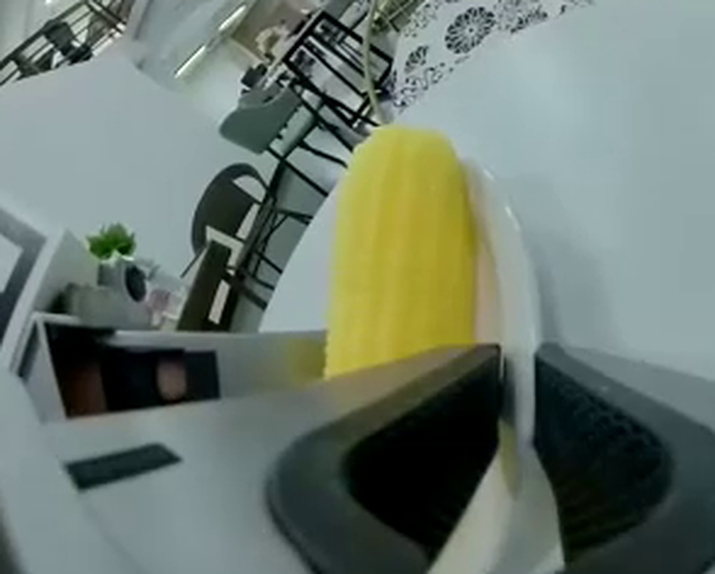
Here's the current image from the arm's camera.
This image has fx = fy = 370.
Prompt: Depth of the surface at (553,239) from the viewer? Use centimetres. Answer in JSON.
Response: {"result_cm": 13.9}

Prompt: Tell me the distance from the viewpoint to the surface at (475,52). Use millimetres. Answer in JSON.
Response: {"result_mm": 537}

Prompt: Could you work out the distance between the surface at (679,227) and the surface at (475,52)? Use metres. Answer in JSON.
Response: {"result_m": 0.599}

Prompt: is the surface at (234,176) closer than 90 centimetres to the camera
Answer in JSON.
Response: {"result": false}

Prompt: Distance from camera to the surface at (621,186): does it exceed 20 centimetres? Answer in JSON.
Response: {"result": false}

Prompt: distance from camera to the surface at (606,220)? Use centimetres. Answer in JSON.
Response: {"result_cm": 11.7}

